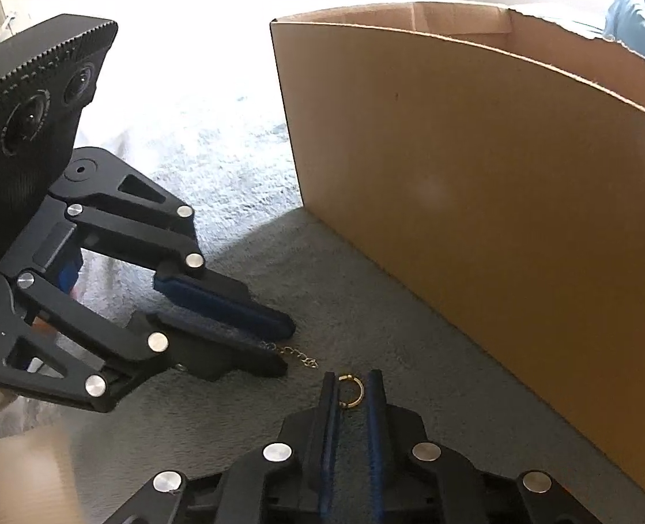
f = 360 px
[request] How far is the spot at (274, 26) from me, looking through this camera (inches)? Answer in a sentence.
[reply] The estimated depth of the spot at (274, 26) from the camera is 5.4 in.
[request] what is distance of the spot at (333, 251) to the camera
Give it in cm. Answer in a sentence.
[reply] Along the camera's viewing axis, the spot at (333, 251) is 18.3 cm out.
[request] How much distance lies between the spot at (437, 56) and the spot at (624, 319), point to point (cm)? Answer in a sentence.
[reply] The spot at (437, 56) and the spot at (624, 319) are 8.8 cm apart.
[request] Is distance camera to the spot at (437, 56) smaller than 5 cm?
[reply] no
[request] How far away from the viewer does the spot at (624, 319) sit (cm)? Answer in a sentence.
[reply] In camera coordinates, the spot at (624, 319) has a depth of 7.0 cm.
